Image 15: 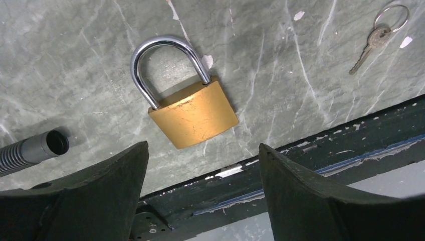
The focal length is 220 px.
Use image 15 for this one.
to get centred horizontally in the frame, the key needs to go left.
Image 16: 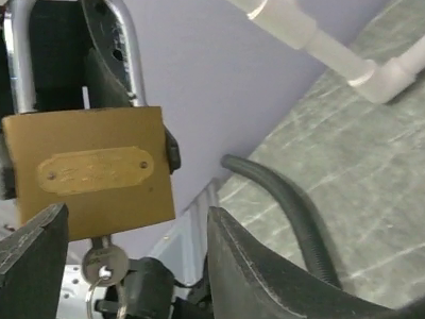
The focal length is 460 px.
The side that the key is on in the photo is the left.
